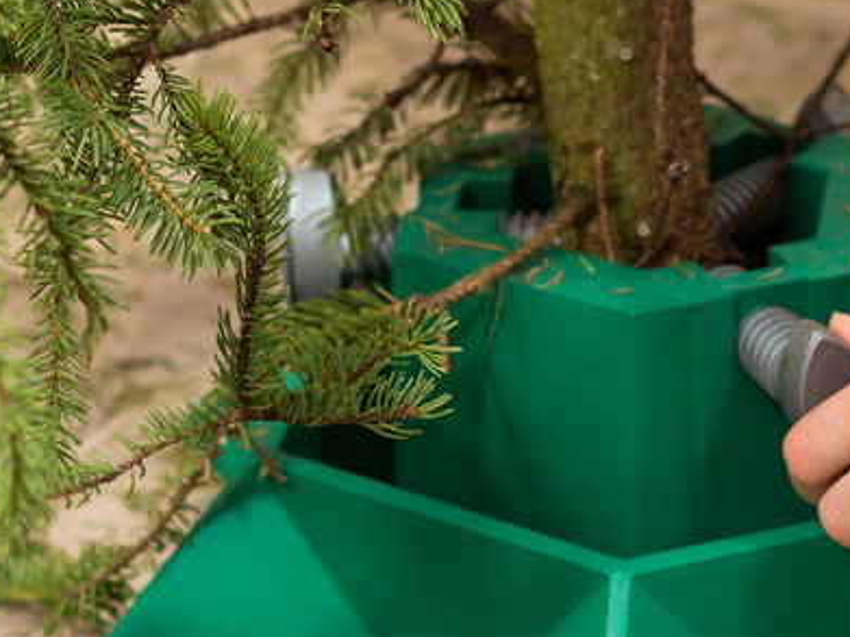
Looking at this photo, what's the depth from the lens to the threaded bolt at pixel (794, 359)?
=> 82.6 cm
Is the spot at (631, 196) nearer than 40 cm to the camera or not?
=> no
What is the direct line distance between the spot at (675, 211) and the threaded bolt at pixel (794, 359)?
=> 11.3 cm
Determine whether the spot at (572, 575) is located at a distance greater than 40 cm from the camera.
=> yes
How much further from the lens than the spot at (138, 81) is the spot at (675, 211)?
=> 12.9 cm
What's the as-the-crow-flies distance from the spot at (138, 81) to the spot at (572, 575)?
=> 22.6 cm
